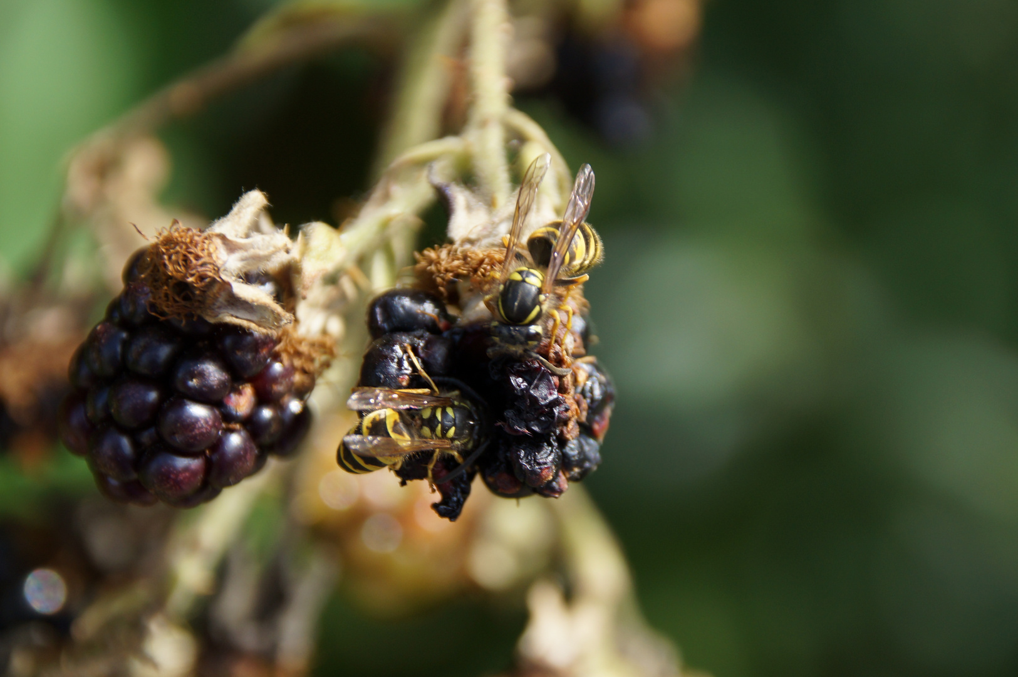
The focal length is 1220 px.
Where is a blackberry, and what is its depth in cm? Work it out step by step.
Position in the image: (498, 384)
Opposite edges: (369, 326), (596, 466)
Apparent span = √((596 - 369)² + (466 - 326)²) = 267 px
Actual span ≈ 1.9 cm
Depth = focal length × actual span / apparent span = 1220 × 1.9 / 267 = 8.7 cm
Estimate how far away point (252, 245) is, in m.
0.09
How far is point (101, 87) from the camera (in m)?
0.15
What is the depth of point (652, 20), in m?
0.16
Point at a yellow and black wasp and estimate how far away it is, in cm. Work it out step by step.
Position in the image: (545, 265)
Opposite edges: (514, 350), (583, 165)
Apparent span = √((583 - 514)² + (350 - 165)²) = 197 px
Actual span ≈ 1.4 cm
Depth = focal length × actual span / apparent span = 1220 × 1.4 / 197 = 8.7 cm
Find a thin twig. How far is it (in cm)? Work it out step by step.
Position in the image: (244, 69)
Opposite edges: (86, 143), (385, 17)
Apparent span = √((385 - 86)² + (143 - 17)²) = 324 px
Actual span ≈ 3.3 cm
Depth = focal length × actual span / apparent span = 1220 × 3.3 / 324 = 12.4 cm
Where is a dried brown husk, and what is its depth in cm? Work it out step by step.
Position in the image: (224, 270)
Opposite edges: (143, 278), (296, 262)
Apparent span = √((296 - 143)² + (278 - 262)²) = 154 px
Actual span ≈ 1.1 cm
Depth = focal length × actual span / apparent span = 1220 × 1.1 / 154 = 8.7 cm
